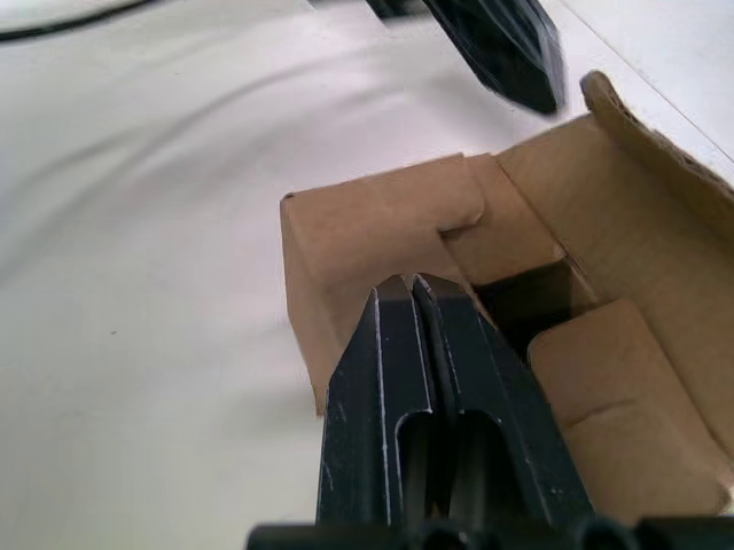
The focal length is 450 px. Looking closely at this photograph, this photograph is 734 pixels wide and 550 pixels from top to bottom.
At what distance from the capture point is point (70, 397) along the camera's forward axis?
5.26 inches

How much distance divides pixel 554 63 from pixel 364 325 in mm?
133

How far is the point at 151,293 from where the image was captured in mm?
154

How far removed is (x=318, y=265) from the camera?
0.108m

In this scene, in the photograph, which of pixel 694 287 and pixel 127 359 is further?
pixel 127 359

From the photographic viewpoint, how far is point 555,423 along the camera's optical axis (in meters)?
0.060

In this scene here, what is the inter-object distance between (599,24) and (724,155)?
0.111 meters

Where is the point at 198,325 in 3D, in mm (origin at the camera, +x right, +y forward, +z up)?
(-56, 148, -18)

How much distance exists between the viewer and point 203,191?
0.591ft

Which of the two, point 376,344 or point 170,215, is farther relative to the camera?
point 170,215

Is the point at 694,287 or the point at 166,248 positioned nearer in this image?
the point at 694,287

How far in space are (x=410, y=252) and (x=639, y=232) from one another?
5.3cm

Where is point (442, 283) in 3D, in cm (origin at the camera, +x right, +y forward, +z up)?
(1.7, 10.0, -0.2)

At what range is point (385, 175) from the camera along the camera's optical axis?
12.3 centimetres

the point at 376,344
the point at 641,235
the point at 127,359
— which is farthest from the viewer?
the point at 127,359

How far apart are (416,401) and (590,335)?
55 mm

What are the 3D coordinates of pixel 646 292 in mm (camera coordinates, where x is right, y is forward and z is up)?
(62, 98, -4)

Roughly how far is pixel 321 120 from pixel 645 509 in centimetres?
18.2

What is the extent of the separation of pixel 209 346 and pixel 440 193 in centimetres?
8.7

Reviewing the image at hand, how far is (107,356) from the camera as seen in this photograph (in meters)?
0.141

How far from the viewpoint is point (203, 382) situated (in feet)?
0.453

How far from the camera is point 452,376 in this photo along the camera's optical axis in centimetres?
6.4

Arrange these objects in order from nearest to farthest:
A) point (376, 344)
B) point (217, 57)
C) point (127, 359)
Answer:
point (376, 344), point (127, 359), point (217, 57)
